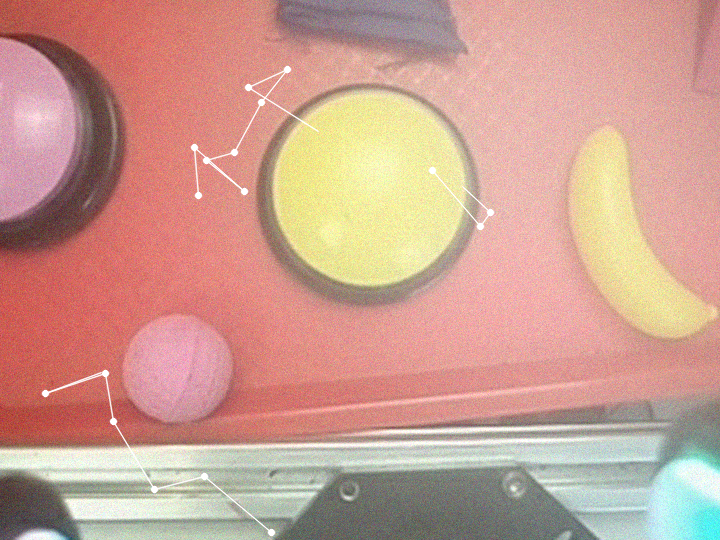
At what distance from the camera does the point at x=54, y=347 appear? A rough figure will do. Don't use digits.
three hundred eight millimetres

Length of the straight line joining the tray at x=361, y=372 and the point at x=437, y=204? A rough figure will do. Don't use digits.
seventy-seven millimetres

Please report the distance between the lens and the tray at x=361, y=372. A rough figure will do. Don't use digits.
three hundred eight millimetres

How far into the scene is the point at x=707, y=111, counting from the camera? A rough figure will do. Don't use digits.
three hundred eight millimetres

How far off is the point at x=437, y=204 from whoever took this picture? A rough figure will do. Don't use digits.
two hundred seventy-eight millimetres

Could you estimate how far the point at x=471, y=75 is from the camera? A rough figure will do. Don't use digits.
three hundred nine millimetres

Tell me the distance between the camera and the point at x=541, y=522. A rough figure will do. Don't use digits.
two hundred seventy-one millimetres

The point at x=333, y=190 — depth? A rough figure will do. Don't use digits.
two hundred seventy-eight millimetres

